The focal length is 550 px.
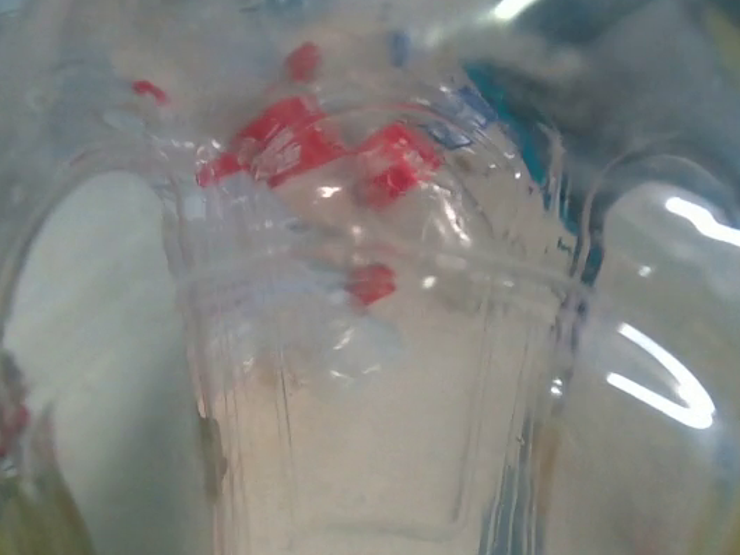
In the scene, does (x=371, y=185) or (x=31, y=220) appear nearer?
(x=31, y=220)

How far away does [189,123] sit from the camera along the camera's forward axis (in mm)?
281

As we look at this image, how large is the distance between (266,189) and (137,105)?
0.080 metres

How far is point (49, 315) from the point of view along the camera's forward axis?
198 millimetres

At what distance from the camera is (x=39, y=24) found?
0.270 metres

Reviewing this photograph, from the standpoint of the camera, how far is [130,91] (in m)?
0.276

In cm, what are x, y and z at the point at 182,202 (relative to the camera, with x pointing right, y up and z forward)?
(-8.9, 3.6, 25.6)

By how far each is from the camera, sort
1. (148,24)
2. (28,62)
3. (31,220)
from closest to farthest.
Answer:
(31,220) < (28,62) < (148,24)

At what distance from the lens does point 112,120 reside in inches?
10.42

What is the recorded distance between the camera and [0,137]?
9.51 inches

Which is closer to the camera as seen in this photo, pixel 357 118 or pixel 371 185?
pixel 371 185

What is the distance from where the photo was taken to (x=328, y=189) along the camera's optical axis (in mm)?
282

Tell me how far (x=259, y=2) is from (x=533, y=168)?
19.2 cm

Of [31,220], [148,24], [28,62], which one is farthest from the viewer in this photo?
[148,24]

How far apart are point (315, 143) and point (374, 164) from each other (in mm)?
34

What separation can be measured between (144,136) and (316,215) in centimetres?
9.5

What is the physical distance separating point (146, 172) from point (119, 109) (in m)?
0.041

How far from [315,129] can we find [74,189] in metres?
0.125

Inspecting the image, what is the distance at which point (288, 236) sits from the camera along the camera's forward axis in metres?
0.264

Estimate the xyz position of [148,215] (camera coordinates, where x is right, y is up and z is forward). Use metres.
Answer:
(-0.100, 0.028, 0.243)

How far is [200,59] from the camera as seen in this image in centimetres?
30.0

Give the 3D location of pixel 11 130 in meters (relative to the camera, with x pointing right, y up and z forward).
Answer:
(-0.165, 0.068, 0.244)
